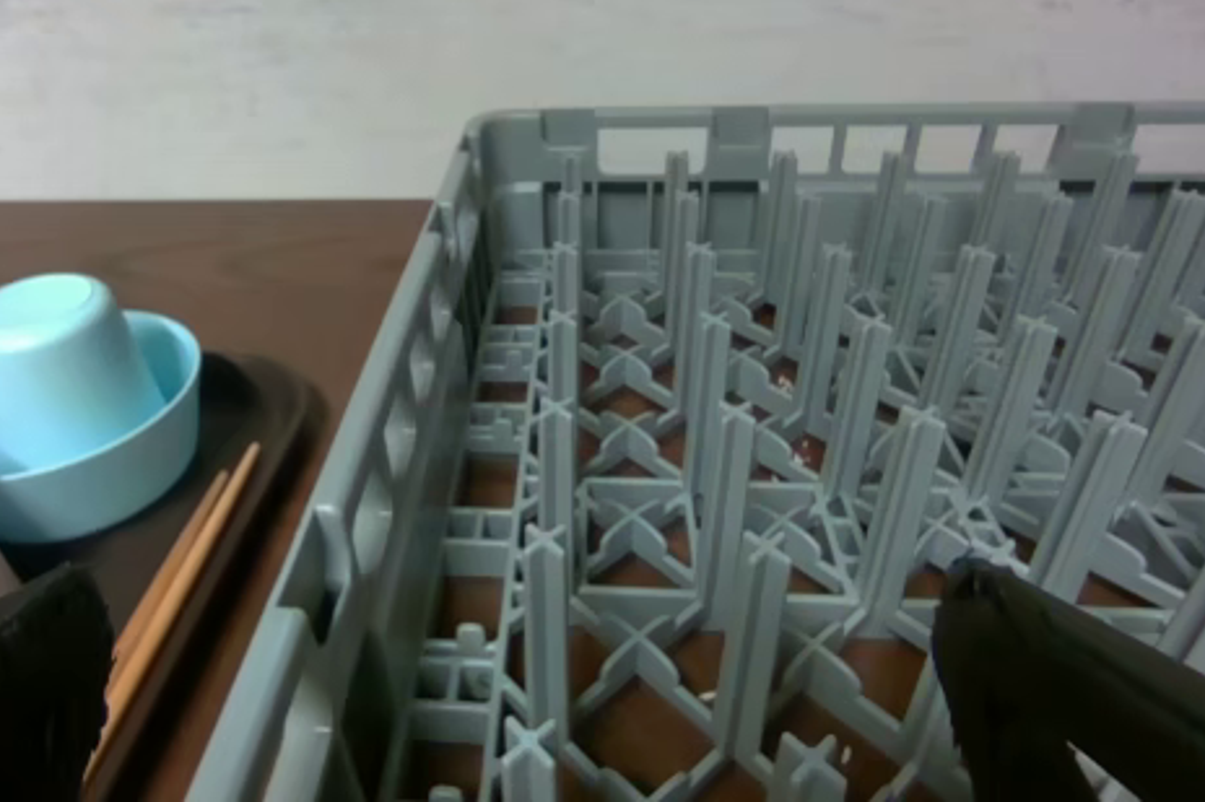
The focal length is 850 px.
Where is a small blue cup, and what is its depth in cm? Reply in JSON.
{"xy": [63, 390], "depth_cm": 31.0}
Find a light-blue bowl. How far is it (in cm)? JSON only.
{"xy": [48, 504], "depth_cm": 32.1}
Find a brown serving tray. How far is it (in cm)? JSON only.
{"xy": [260, 403], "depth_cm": 39.8}
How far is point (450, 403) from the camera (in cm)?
33.3
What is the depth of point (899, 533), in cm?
25.6
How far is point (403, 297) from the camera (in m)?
0.289
